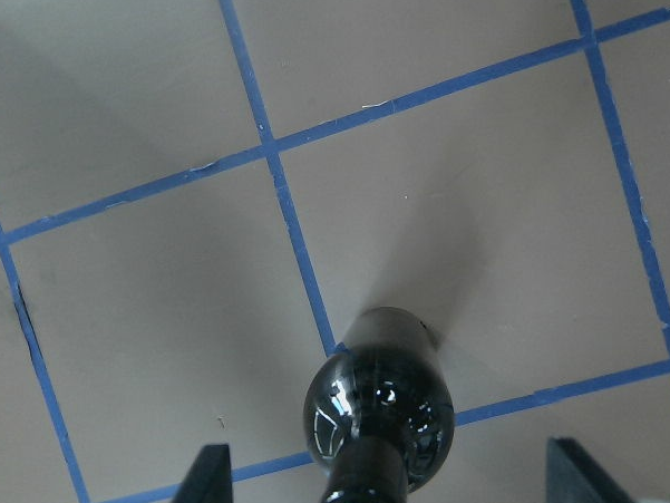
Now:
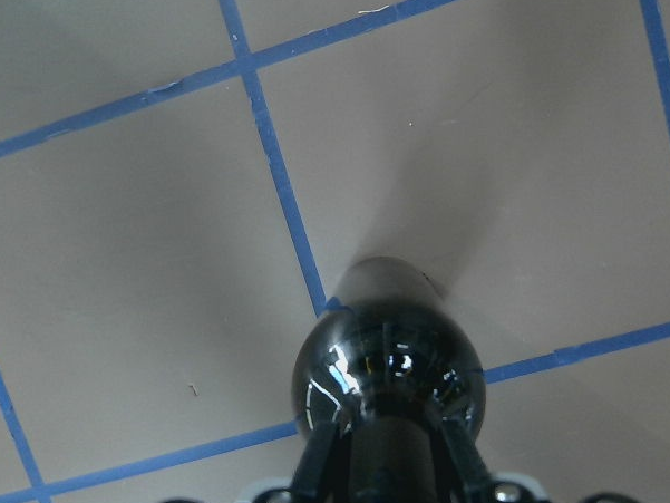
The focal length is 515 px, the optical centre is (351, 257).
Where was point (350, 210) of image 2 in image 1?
[356, 268]
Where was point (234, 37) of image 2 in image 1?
[260, 126]
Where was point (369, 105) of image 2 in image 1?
[372, 181]
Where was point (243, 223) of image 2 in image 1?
[266, 279]
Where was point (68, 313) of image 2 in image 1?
[118, 355]
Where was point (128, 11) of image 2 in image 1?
[175, 106]
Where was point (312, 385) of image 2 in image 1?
[318, 412]
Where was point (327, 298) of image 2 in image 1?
[336, 343]
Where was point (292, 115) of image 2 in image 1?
[308, 189]
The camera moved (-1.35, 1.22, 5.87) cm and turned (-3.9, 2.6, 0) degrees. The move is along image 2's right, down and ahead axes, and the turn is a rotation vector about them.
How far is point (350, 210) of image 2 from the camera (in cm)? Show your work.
Same point in image 1: (356, 268)
Lens distortion: small
Without the rotation = (356, 268) rotated by (3.9, -2.6, 0) degrees = (333, 233)
Disparity in y = 233 - 210 = 23 px
Pixels from centre = 233 - 257 = -24 px
Depth = (focal length · move down - pixels from centre · move ahead) / disparity = (515 · 1.22 - (-24) · 5.87) / 23 = (628.3 - (-140.88)) / 23 = 769.18 / 23 = 33.4 cm
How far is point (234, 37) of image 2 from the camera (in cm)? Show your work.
Same point in image 1: (260, 126)
Lens distortion: small
Without the rotation = (260, 126) rotated by (3.9, -2.6, 0) degrees = (234, 87)
Disparity in y = 87 - 37 = 50 px
Pixels from centre = 87 - 257 = -170 px
Depth = (focal length · move down - pixels from centre · move ahead) / disparity = (515 · 1.22 - (-170) · 5.87) / 50 = (628.3 - (-997.9)) / 50 = 1626.2 / 50 = 32.5 cm
